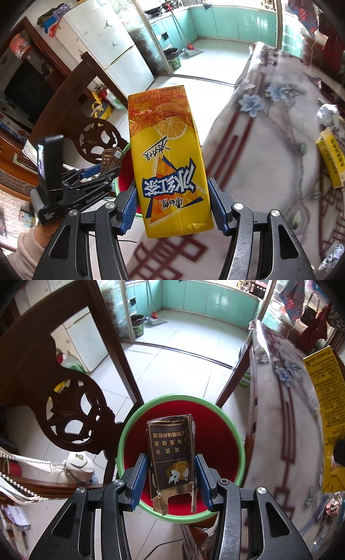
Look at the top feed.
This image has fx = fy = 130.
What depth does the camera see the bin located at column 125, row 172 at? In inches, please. About 16.0in.
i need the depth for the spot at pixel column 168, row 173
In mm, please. About 100mm.
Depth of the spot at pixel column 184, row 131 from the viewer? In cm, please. About 10.7cm.
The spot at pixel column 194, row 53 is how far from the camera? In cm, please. About 168.4cm.
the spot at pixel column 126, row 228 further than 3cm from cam Yes.
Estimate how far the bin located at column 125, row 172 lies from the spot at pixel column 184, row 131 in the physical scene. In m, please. About 0.356m.
